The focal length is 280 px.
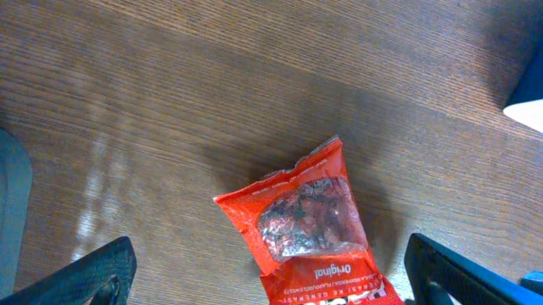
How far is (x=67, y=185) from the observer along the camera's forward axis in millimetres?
232

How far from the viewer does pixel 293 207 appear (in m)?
0.213

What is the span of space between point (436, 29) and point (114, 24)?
265mm

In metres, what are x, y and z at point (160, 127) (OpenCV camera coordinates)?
(-0.093, -0.022, 0.230)

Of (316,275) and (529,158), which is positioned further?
(529,158)

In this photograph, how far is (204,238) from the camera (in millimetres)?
248

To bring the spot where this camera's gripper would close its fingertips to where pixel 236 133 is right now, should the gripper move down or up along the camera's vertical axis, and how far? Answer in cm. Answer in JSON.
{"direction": "up", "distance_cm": 5.1}

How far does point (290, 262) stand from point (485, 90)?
9.11 inches

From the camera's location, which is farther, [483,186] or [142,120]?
[483,186]

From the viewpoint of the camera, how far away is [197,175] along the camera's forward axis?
0.239 metres

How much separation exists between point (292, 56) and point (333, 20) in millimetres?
44

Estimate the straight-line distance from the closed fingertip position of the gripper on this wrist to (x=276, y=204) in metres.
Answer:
0.116

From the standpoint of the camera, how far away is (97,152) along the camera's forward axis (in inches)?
9.03

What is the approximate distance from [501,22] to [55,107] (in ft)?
1.256

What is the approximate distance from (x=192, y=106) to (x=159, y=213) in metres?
0.098

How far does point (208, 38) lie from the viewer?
0.727ft

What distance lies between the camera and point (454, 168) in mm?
254

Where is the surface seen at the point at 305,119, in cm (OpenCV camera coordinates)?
(2.8, -3.0, 23.8)

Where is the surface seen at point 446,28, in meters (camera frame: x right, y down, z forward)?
(0.149, -0.107, 0.234)

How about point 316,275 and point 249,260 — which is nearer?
point 316,275

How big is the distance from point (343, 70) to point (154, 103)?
0.160 meters

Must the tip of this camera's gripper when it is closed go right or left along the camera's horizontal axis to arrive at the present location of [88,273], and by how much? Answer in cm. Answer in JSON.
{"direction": "left", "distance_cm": 4.8}

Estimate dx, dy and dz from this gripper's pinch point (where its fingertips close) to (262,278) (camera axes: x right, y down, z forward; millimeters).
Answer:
(-8, 78, 150)

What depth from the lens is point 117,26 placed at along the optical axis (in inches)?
8.48

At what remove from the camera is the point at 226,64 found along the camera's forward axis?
0.226 m
